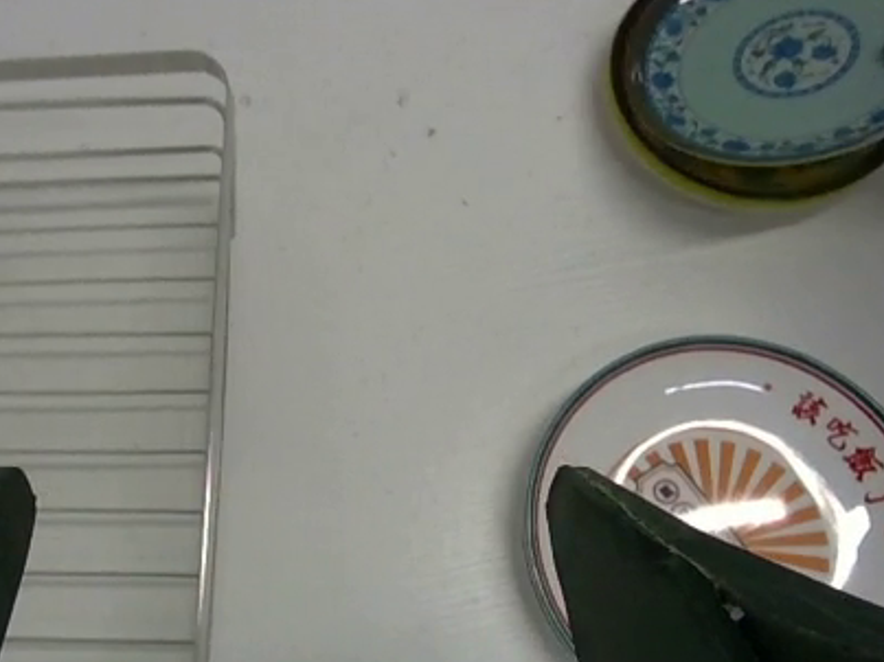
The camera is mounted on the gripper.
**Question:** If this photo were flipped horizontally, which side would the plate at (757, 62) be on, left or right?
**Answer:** left

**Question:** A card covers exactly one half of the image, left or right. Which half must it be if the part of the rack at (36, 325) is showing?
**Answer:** right

